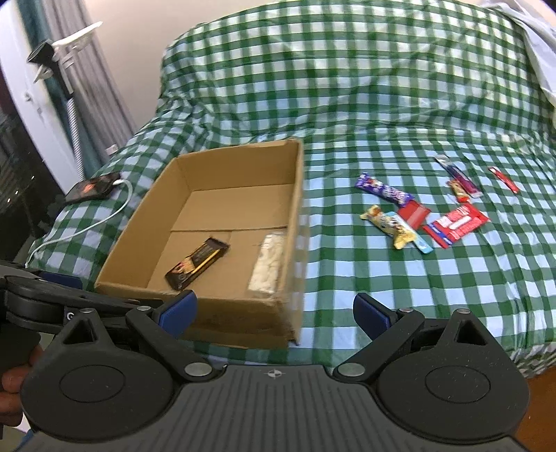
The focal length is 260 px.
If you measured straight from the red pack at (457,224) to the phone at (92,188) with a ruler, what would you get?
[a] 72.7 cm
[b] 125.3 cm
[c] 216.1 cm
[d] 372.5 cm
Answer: a
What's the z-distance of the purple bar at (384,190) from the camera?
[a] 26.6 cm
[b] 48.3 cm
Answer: b
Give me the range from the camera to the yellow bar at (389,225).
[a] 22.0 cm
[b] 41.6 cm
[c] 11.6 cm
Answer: b
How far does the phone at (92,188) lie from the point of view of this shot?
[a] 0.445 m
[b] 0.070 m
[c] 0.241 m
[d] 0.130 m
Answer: a
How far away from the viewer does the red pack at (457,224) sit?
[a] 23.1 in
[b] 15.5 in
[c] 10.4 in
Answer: b
